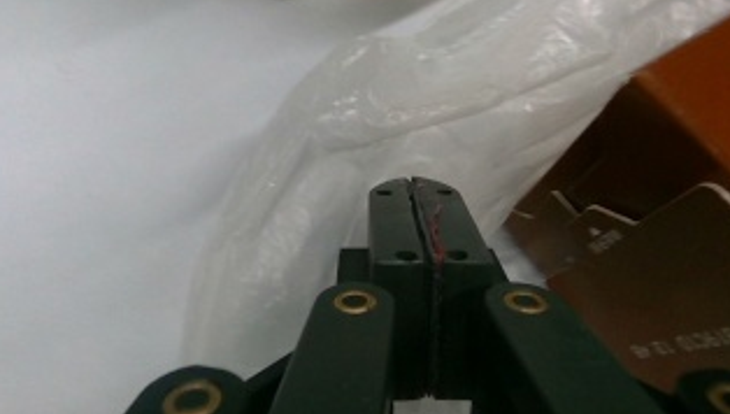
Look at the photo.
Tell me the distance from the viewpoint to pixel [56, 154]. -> 11.6 cm
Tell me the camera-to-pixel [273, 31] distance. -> 13.4 cm
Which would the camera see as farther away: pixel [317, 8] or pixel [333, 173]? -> pixel [317, 8]
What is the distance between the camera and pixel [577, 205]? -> 8.9 cm
